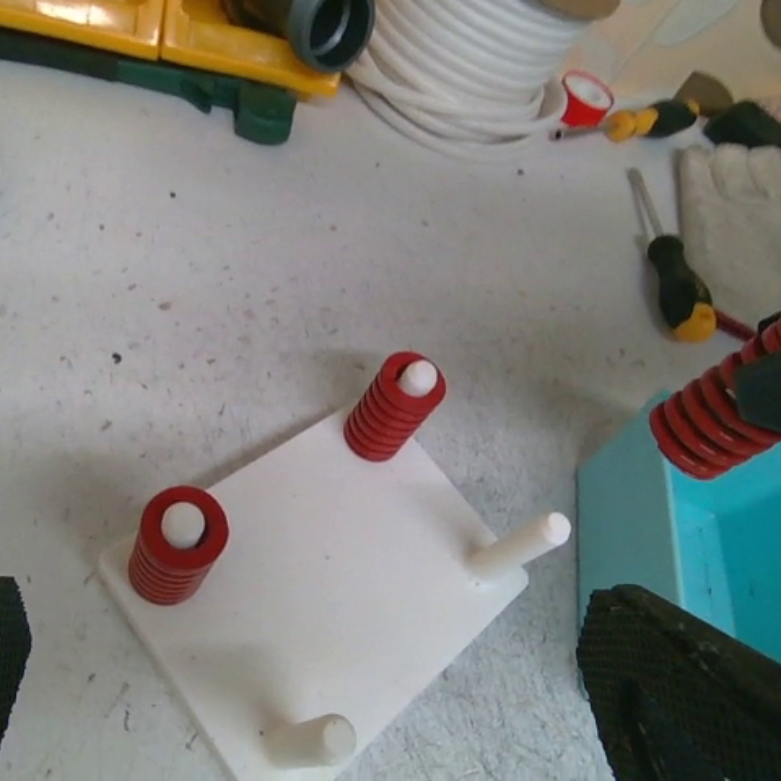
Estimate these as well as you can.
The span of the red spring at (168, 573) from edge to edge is 2.6 centimeters.
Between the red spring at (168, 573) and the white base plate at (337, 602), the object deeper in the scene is the white base plate.
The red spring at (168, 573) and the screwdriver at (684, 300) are 40.7 centimeters apart.
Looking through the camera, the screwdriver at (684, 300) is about 44.0 centimeters away.
